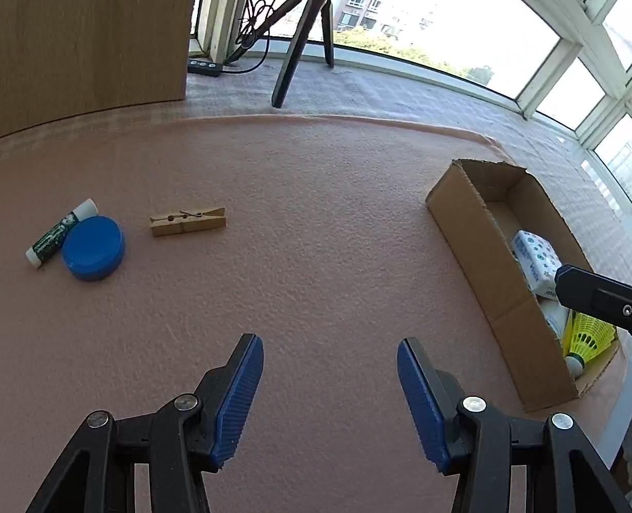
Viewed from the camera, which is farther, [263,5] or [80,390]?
[263,5]

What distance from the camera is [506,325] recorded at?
0.234m

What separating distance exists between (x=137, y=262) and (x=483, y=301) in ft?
0.940

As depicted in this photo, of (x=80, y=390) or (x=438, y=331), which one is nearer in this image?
(x=80, y=390)

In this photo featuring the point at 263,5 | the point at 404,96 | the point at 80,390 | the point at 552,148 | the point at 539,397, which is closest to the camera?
the point at 80,390

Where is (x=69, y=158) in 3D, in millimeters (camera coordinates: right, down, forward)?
(-245, -96, 231)

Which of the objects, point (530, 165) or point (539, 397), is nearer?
point (539, 397)

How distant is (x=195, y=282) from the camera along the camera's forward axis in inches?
8.29

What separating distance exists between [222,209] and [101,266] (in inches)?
4.03

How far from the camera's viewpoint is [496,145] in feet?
1.629

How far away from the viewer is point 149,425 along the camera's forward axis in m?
0.067

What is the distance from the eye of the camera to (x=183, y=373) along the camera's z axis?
0.176 m

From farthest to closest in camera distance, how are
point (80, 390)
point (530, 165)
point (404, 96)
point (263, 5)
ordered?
1. point (530, 165)
2. point (404, 96)
3. point (263, 5)
4. point (80, 390)

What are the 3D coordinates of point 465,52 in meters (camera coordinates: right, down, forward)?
(0.334, -0.468, 0.551)

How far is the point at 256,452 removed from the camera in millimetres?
162

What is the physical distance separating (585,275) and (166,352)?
10.24 inches

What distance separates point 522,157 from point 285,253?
0.582 meters

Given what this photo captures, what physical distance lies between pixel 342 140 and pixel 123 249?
0.848 ft

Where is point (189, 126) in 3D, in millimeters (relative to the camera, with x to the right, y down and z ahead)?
(-134, -136, 293)

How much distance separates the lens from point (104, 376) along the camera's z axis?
0.514ft

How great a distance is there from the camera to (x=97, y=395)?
149mm

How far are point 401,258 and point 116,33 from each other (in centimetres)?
38.0

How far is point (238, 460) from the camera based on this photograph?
6.16 inches
